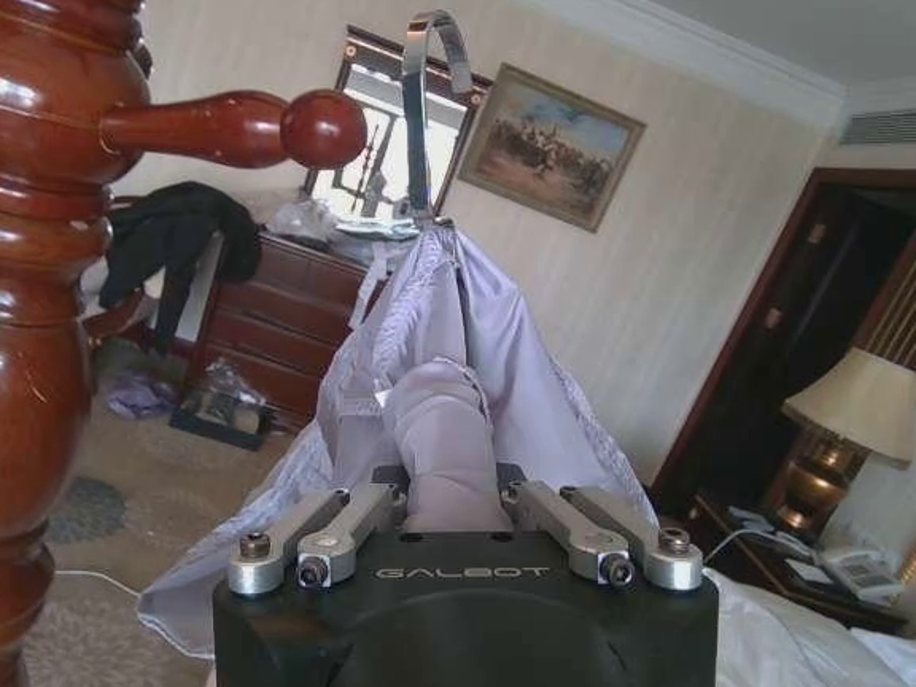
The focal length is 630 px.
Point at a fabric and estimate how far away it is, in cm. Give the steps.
Location: (164, 231)
Edge pixels: (110, 307), (231, 199)
Size in pixels = √((231 − 110)² + (307 − 199)²) = 162 px
True size ≈ 68.2 cm
Depth = focal length × true size / size in pixels = 630 × 68.2 / 162 = 265.2 cm
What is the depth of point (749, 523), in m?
2.32
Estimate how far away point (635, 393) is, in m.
3.67
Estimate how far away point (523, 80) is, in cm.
315.8
